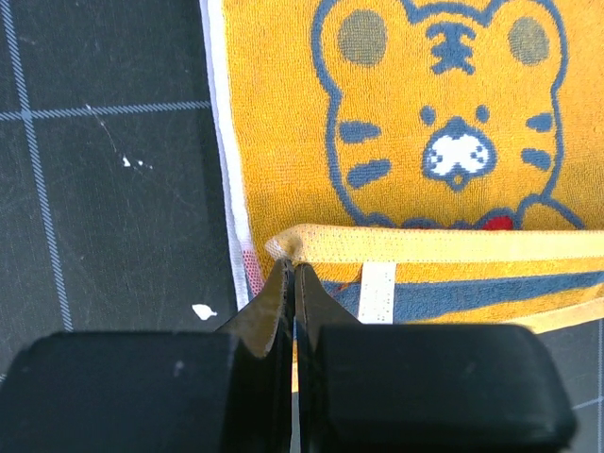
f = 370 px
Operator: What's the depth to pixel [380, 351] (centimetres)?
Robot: 3
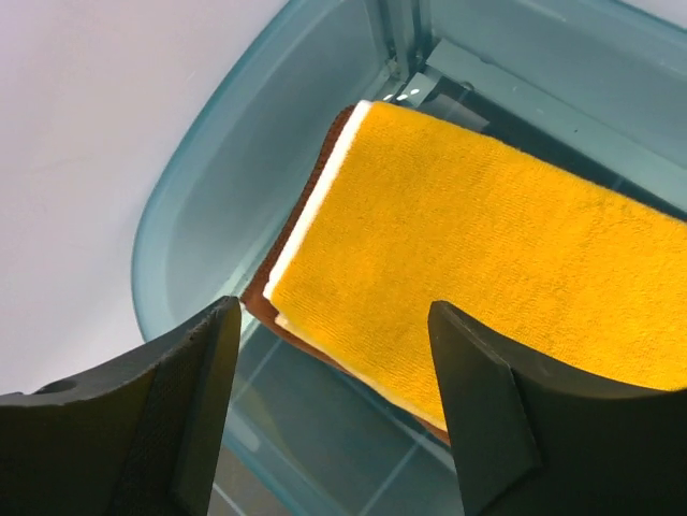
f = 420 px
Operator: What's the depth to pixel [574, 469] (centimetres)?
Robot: 6
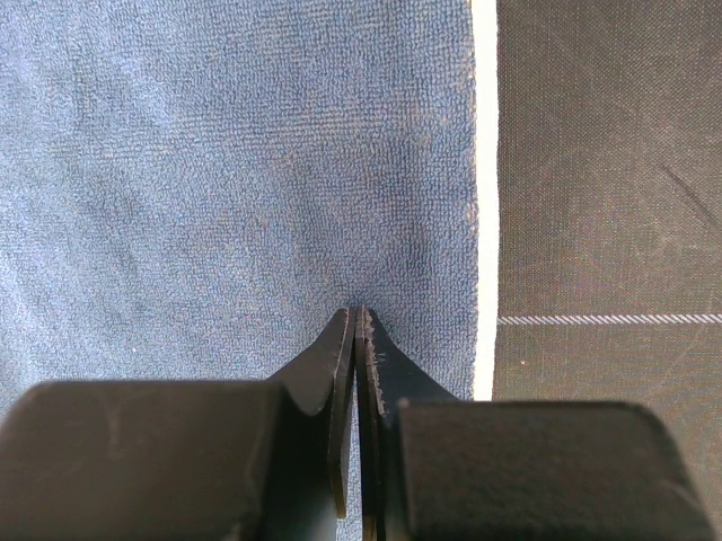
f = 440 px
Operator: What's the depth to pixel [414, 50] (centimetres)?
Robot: 12
